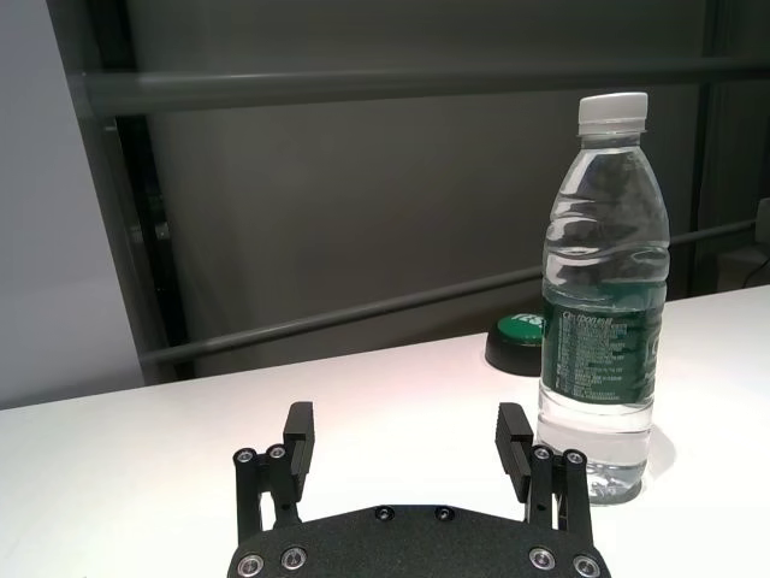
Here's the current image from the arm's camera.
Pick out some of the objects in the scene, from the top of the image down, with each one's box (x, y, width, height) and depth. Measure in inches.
- clear plastic water bottle: [538, 93, 131, 410], 9.4 in
- green and black button: [485, 313, 59, 64], 17.0 in

